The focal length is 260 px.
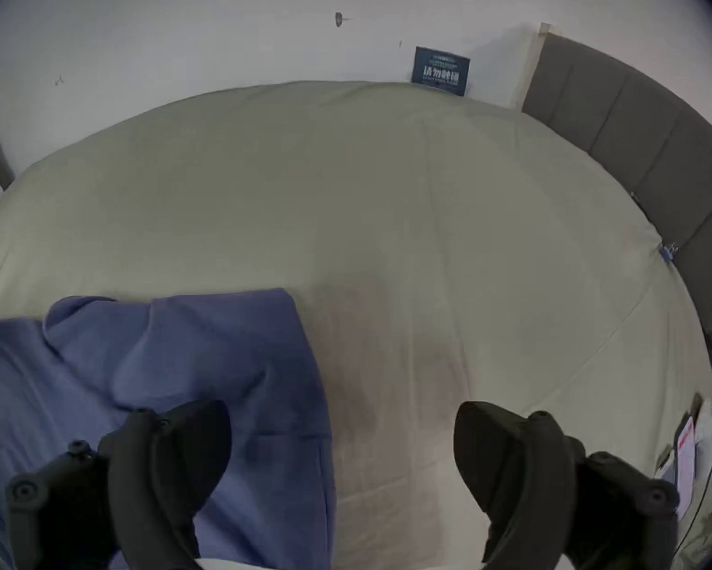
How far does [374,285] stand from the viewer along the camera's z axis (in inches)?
6.52

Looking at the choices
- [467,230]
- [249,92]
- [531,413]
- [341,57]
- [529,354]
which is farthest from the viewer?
[341,57]

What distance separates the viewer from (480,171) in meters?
0.264

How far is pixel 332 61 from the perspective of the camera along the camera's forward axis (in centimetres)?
52.1

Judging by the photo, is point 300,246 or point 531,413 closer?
point 531,413

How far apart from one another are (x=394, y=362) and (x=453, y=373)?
0.116 ft

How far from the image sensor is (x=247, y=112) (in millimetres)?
359

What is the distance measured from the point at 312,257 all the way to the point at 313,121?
0.268m

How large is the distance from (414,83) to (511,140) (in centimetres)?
40.9

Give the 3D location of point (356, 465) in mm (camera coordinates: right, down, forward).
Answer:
(1, 88, 107)

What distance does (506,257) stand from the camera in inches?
7.41

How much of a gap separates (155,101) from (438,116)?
2.588 feet

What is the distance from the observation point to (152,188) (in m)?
0.221

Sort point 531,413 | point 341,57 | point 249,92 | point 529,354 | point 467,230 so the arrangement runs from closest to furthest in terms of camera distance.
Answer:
point 531,413, point 529,354, point 467,230, point 249,92, point 341,57

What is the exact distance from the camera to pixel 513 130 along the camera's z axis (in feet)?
1.297

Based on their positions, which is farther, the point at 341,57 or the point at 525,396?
the point at 341,57

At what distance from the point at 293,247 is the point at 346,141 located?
182 millimetres

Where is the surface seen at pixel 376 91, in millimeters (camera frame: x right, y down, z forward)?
(49, -416, 456)

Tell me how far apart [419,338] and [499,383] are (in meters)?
0.058

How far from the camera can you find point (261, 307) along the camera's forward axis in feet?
0.480

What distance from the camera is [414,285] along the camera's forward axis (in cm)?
16.8

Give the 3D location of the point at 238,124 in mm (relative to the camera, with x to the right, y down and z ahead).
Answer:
(-179, -249, 322)

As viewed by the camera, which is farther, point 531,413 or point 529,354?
point 529,354
